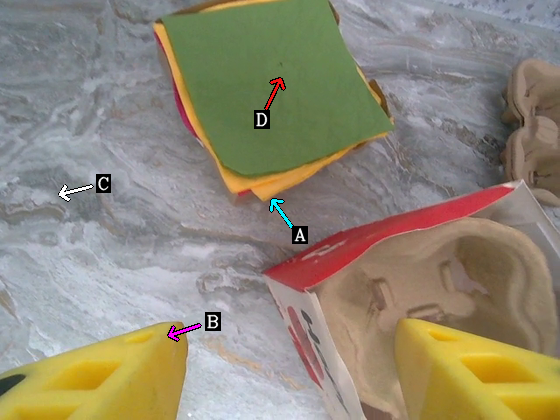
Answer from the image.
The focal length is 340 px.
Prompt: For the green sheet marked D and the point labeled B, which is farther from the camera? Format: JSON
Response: {"estimate": "green sheet marked D"}

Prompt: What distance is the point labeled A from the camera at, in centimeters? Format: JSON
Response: {"estimate_cm": 40.7}

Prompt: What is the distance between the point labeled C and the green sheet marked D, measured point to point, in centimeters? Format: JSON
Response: {"estimate_cm": 26.3}

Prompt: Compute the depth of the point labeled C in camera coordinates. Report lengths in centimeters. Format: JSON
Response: {"estimate_cm": 35.3}

